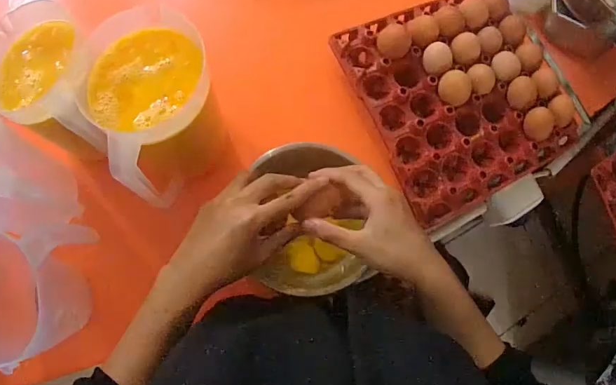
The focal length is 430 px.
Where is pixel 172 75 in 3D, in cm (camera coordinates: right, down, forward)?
(-13.0, -11.0, 38.8)

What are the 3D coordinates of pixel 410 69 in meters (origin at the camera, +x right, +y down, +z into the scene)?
(0.140, -0.163, 0.553)

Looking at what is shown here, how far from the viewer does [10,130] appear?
378mm

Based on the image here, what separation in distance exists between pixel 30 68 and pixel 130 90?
13.3 centimetres

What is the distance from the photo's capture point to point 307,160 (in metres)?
0.48

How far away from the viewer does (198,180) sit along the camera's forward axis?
53.6 cm

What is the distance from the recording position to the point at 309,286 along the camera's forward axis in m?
0.46

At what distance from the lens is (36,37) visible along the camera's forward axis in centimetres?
38.7

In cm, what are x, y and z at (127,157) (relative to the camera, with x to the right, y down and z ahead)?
(-15.7, -2.7, 35.2)

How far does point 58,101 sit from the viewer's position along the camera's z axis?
0.35 m

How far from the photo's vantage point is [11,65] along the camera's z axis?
0.38m

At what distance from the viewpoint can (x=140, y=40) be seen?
1.261 feet

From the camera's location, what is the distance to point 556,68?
2.018 ft
